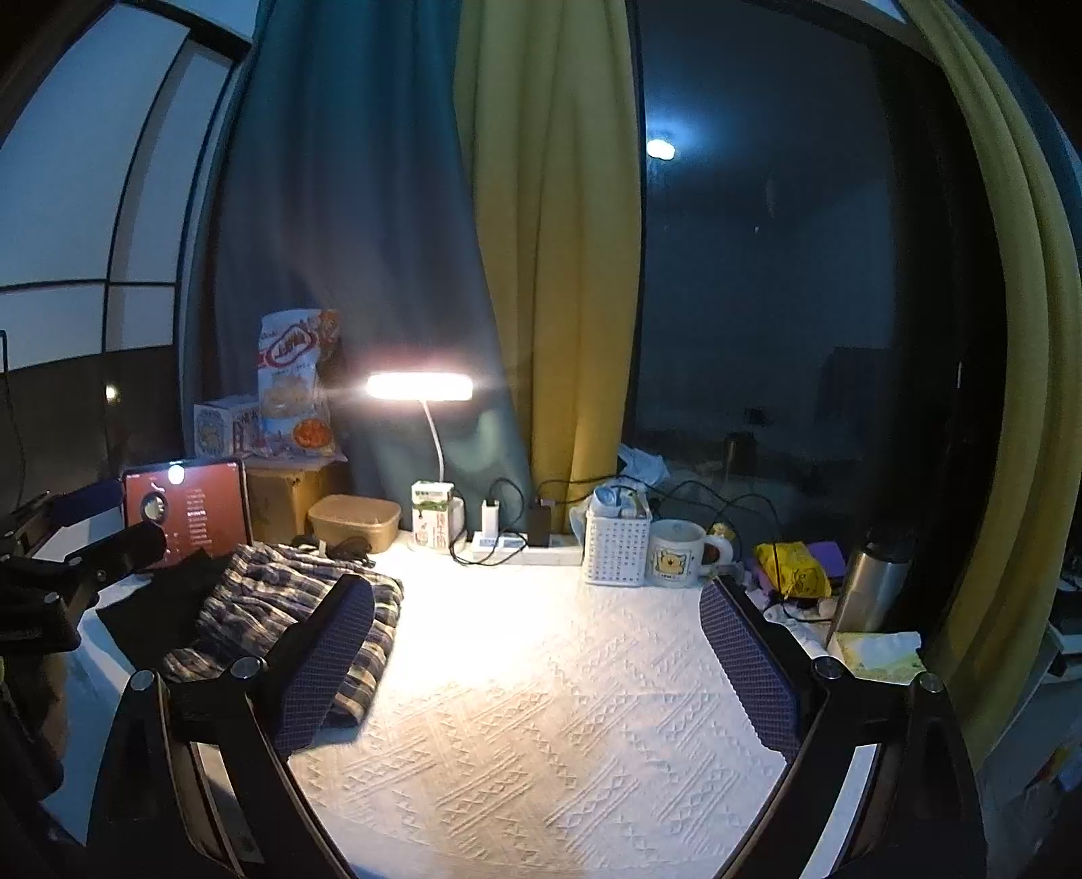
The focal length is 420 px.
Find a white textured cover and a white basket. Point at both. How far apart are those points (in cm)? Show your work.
White textured cover: at (554, 725), depth ≈ 34.9 cm
White basket: at (614, 554), depth ≈ 60.2 cm
Gap in the image plane ≈ 15.4 cm
Depth gap = 60.2 - 34.9 = 25.3 cm
Straight-line distance = sqrt(gap in the image plane^2 + depth gap^2) = sqrt(15.4^2 + 25.3^2) = 29.6 cm
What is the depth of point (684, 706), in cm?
36.5
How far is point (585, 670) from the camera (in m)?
0.43
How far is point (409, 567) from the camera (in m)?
0.64
